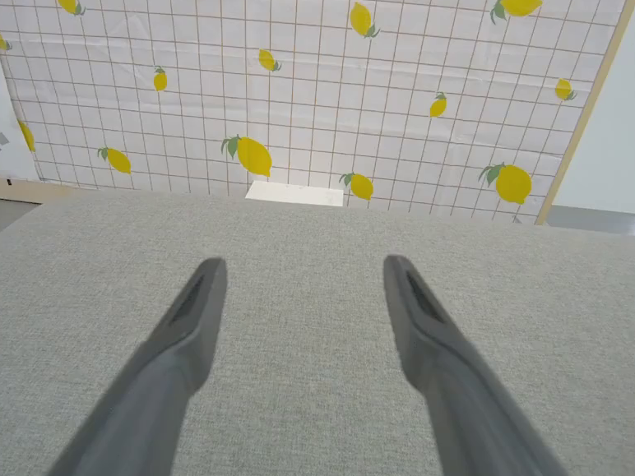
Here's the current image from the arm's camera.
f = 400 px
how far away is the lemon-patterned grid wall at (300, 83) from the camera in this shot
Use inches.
32.6 inches
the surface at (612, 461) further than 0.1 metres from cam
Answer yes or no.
Yes
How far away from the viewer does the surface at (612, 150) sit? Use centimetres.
104.1 centimetres
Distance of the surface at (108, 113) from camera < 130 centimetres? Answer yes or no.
Yes
